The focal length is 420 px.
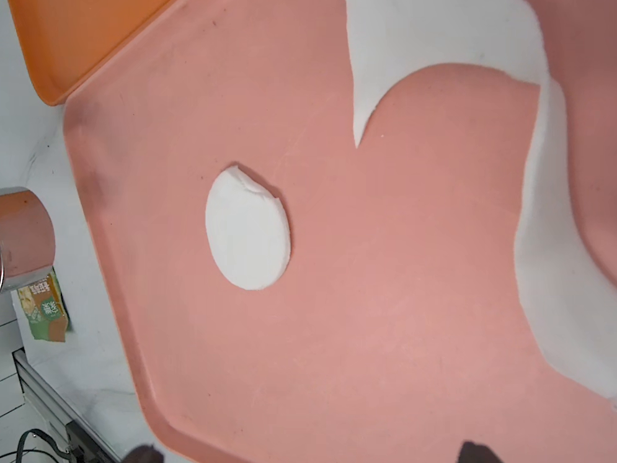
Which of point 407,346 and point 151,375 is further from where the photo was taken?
point 151,375

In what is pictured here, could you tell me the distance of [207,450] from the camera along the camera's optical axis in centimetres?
31.9

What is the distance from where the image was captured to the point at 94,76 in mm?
291

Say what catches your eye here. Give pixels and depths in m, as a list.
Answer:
- dough (562, 257): 0.136 m

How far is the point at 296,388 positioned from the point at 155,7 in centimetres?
22.0

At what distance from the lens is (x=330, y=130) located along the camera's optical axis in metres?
0.184

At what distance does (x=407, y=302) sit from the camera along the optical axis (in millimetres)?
178

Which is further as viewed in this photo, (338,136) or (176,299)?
(176,299)

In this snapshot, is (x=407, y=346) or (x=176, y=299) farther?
(x=176, y=299)

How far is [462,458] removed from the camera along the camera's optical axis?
0.094 metres

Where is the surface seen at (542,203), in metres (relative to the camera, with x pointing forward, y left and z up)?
(0.136, -0.077, 0.009)

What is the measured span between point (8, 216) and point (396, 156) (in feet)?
0.836

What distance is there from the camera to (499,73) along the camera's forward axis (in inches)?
5.35

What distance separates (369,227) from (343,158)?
3.0 cm

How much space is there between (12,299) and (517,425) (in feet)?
2.359

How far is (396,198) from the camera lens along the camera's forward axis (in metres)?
0.170

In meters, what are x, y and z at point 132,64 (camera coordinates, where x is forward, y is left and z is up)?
(0.272, 0.115, 0.101)

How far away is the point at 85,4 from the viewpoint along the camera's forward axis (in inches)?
11.43
